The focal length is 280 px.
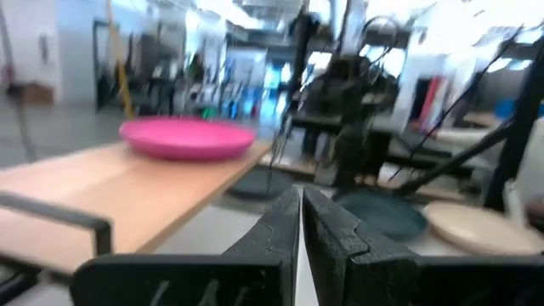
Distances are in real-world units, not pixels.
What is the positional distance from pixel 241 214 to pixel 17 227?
37.8 centimetres

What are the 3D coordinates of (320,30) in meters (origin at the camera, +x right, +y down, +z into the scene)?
(0.197, -0.530, 1.160)

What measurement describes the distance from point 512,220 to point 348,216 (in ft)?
2.431

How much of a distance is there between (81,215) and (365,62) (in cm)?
55.1

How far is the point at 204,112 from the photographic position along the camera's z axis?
514.3 cm

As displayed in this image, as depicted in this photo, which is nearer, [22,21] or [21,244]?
[21,244]

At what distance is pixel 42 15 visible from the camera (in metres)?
4.679

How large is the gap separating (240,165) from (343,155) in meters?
0.413

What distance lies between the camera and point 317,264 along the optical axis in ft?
0.277

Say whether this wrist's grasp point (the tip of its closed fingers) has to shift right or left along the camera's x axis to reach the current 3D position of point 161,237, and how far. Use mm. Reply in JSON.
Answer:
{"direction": "left", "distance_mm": 95}

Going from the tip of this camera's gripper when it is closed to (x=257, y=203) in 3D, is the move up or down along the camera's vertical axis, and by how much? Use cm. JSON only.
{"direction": "down", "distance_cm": 8.6}

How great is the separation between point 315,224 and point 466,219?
677 millimetres

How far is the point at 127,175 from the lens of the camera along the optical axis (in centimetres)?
29.9

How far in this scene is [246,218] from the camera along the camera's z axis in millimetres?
531

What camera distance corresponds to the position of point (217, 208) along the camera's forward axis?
55.4cm

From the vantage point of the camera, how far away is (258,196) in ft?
1.971

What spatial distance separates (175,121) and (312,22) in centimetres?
84.6

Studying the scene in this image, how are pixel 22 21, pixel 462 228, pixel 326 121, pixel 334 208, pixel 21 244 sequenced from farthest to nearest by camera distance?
pixel 22 21, pixel 326 121, pixel 462 228, pixel 21 244, pixel 334 208

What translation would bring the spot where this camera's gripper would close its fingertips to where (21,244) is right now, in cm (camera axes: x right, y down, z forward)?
(-16.8, 3.7, 6.1)

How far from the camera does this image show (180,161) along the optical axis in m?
0.364

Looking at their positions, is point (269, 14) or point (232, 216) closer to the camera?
point (232, 216)

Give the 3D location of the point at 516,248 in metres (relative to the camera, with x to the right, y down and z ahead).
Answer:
(0.459, 0.177, 0.515)

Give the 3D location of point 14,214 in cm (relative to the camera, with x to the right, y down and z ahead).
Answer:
(-19.1, 4.4, 20.0)

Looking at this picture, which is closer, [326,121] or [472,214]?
[472,214]

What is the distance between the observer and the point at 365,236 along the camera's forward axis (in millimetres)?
66

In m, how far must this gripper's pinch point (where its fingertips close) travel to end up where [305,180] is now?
0.655

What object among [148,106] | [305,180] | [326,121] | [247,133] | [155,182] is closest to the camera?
[155,182]
